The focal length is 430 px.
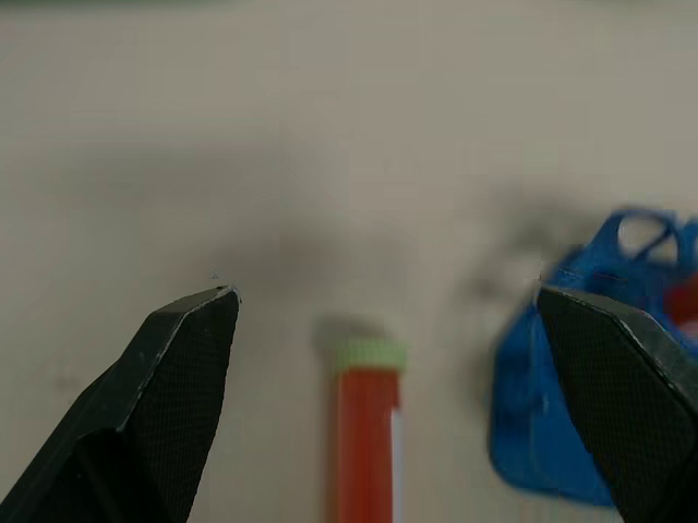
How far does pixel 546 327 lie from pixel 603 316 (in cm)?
2.3

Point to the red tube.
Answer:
(365, 435)

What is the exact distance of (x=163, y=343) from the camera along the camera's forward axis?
0.217 feet

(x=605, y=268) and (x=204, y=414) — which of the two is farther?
(x=605, y=268)

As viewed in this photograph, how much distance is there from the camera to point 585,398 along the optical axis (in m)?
0.08

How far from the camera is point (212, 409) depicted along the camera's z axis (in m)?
0.08

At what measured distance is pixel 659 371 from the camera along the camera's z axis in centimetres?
6.2

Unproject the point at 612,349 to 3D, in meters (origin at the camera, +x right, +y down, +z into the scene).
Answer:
(0.044, 0.015, 0.072)

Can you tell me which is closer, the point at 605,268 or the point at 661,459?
the point at 661,459

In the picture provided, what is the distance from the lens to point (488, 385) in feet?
0.64

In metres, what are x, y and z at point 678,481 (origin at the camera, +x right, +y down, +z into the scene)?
(0.046, 0.030, 0.059)

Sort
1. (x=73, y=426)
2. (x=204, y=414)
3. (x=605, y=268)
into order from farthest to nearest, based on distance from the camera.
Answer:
(x=605, y=268) > (x=204, y=414) > (x=73, y=426)

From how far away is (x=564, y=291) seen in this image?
0.09 m

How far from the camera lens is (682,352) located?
0.07 metres

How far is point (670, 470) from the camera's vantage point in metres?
0.06

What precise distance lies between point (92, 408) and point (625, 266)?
8.45 inches
